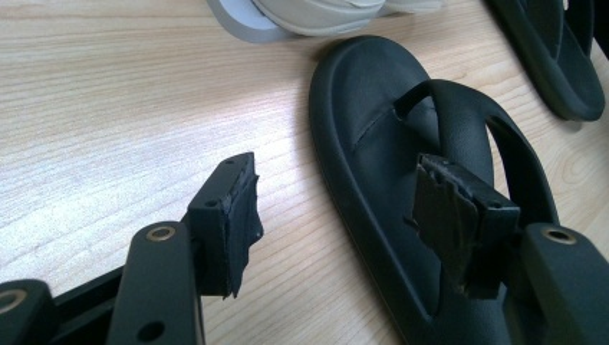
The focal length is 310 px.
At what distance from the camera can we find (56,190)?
0.127 meters

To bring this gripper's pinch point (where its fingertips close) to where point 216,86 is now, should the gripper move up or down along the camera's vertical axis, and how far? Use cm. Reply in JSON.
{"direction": "up", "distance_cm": 4.9}

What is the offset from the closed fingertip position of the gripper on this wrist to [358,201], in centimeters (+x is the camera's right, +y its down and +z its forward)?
(1.8, 1.3, 5.1)

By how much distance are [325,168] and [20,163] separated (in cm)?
13.5

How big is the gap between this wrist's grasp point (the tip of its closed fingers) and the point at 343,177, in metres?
0.055

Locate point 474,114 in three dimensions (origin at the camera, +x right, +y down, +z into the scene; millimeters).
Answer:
(89, -31, 162)

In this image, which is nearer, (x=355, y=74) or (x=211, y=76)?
(x=211, y=76)

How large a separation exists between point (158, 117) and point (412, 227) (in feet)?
0.464

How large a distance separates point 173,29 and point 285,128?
0.270 ft

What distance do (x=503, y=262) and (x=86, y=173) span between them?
0.509ft

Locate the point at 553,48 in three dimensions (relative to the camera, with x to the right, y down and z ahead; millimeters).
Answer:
(255, -127, 316)

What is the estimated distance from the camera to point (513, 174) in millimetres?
188

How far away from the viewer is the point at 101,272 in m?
0.125

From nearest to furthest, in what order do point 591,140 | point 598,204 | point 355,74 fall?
point 355,74 < point 598,204 < point 591,140

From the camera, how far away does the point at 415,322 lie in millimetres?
154

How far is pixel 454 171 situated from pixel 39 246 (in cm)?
15.2

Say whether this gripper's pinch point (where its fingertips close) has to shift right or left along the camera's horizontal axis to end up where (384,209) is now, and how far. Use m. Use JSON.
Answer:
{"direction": "right", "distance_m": 0.033}

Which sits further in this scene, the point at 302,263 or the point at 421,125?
the point at 421,125

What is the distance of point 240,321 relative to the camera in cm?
14.1

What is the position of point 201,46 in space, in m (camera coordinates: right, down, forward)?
(-0.058, -0.071, 0.176)

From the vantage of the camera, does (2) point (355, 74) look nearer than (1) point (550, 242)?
No

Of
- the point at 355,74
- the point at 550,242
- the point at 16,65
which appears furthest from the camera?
the point at 355,74

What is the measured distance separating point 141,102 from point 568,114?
39.4 centimetres

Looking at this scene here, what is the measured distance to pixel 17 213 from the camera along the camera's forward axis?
0.120m

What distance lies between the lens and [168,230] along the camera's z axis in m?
0.070

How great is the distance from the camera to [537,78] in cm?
32.4

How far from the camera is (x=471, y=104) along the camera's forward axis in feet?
0.546
